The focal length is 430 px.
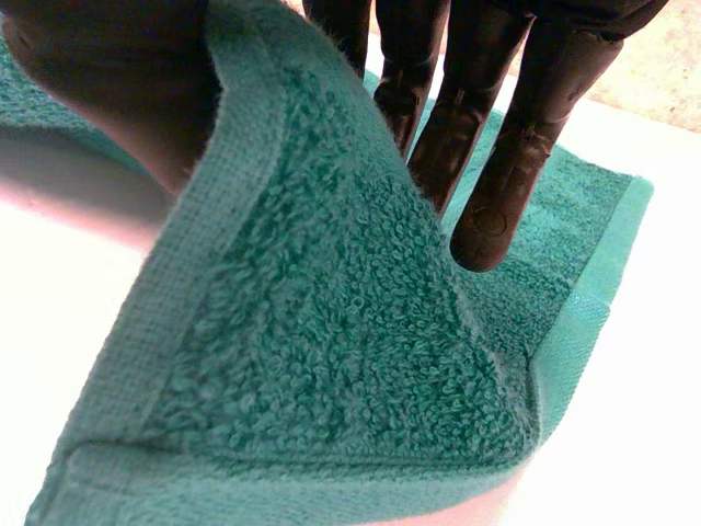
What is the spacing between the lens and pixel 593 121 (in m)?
0.493

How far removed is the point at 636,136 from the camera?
46.9 cm

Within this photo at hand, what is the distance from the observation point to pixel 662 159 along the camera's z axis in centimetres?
41.1

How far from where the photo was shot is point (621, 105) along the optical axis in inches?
22.13
